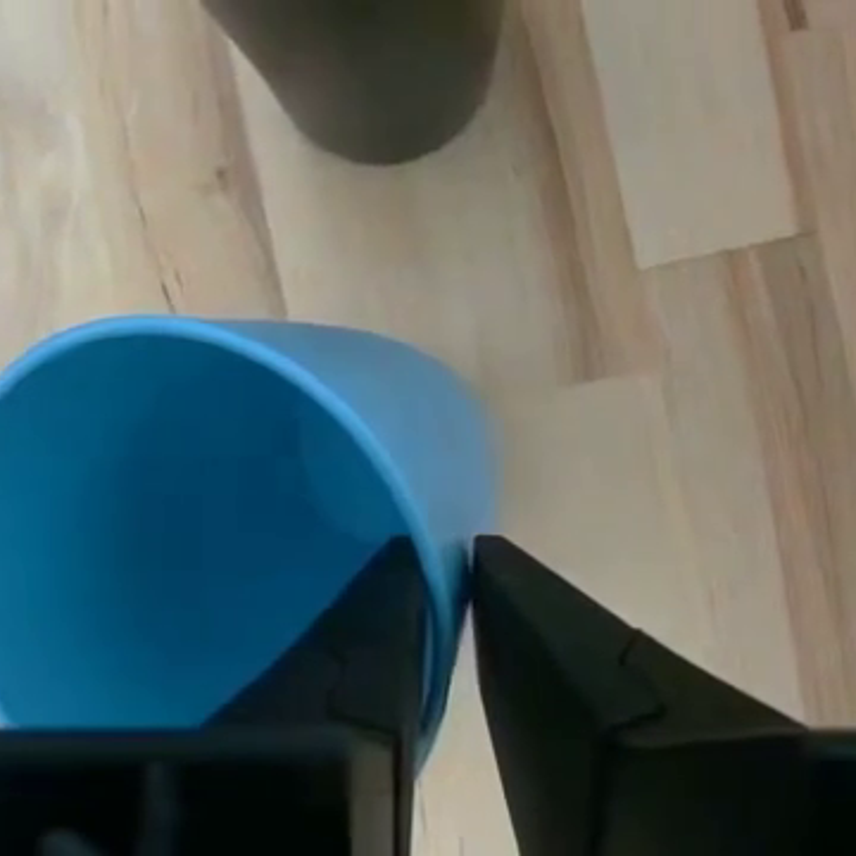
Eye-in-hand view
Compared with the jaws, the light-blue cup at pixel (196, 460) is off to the left.
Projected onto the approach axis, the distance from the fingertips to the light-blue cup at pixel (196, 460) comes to 35 mm.
